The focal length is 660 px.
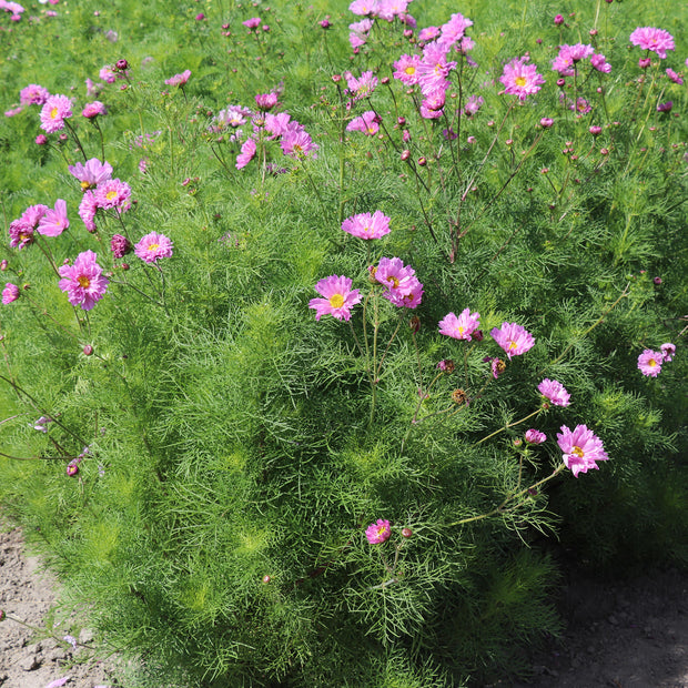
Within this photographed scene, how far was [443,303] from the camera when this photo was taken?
7.56 feet

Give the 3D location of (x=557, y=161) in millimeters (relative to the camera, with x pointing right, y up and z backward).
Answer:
(947, 809, -2910)

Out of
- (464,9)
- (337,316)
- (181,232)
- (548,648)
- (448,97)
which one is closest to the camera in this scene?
(337,316)

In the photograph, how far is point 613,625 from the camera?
2682 mm

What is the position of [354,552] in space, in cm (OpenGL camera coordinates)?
(3, -59, -186)

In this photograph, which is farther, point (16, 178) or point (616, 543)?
point (16, 178)

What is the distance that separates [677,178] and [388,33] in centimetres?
186

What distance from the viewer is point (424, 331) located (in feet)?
7.36

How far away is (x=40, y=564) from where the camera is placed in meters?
2.61

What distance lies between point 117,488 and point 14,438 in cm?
80

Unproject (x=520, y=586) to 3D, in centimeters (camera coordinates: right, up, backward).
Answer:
(56, -76, -206)

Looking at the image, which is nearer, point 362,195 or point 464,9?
point 362,195

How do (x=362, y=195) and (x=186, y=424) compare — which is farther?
(x=362, y=195)

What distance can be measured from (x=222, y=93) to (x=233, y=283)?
252cm

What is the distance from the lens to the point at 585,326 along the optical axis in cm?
249

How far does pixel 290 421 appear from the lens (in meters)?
1.86

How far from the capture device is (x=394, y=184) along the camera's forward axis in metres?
2.35

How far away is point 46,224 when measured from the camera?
2.10m

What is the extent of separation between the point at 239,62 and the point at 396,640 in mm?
3657

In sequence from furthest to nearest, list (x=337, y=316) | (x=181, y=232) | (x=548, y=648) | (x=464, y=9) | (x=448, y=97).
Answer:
(x=464, y=9) → (x=448, y=97) → (x=548, y=648) → (x=181, y=232) → (x=337, y=316)

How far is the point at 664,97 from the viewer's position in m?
3.93

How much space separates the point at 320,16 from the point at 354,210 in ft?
9.93

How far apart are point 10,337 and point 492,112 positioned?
7.74ft
